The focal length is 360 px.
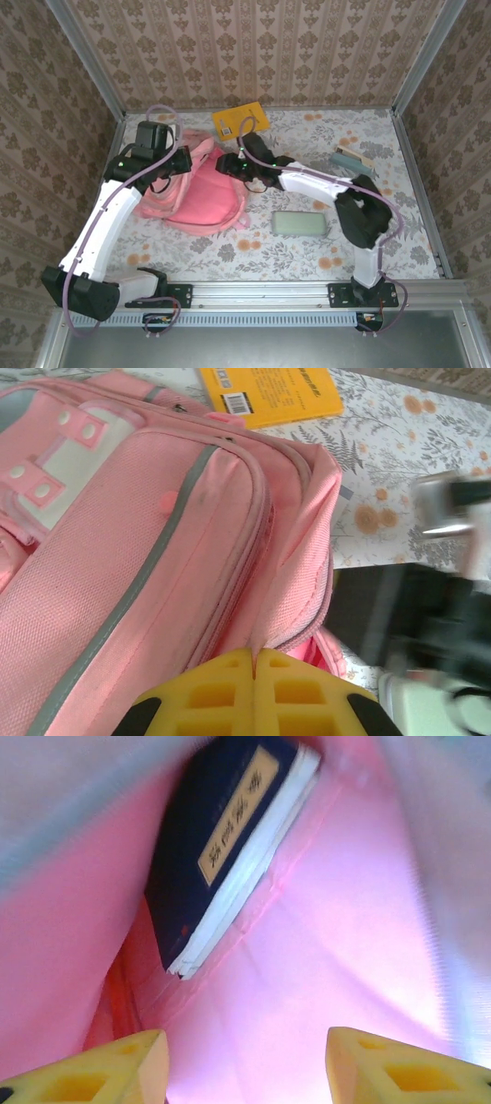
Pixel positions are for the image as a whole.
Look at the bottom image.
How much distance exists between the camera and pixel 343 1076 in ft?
0.27

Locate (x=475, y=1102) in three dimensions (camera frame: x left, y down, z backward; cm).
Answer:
(-3.7, 2.9, -5.9)

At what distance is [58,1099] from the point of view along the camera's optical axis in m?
0.07

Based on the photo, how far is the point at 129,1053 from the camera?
0.08 metres

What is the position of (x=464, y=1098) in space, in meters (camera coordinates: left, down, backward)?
(-0.036, 0.029, -0.060)

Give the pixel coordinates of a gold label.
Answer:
(221, 844)

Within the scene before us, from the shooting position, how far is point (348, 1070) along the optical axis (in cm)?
7.8

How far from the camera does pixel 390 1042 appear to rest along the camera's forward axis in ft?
0.27

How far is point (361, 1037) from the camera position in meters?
0.08

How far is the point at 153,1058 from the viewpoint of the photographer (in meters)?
0.08

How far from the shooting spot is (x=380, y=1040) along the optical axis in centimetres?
8.2
